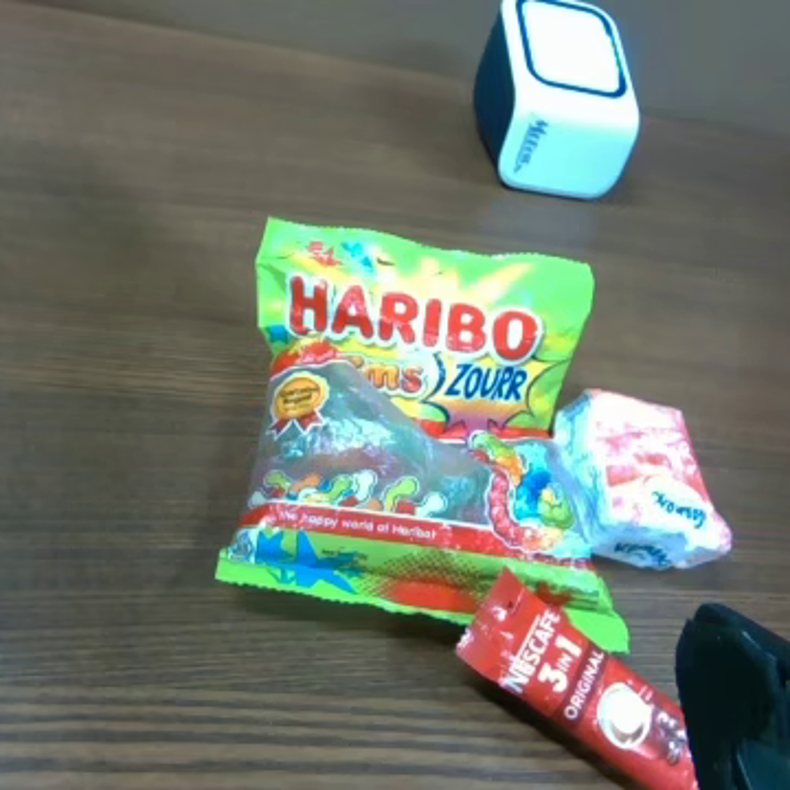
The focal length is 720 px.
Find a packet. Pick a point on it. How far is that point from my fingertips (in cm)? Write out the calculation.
Where the fingertips would meet: at (312, 649), depth ≈ 9.5 cm
Packet: at (455, 325), depth ≈ 29.0 cm
Forward = object depth − fingertip depth = 29.0 − 9.5 = 19.5 cm
Right of the fingertips ≈ 5.6 cm
Down from the fingertips ≈ -6.3 cm
Distance = √(forward² + right² + down²) = √(19.5² + 5.6² + (-6.3)²) = 21.2 cm
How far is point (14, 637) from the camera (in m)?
0.217
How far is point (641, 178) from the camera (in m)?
0.531
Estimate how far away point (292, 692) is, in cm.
22.4
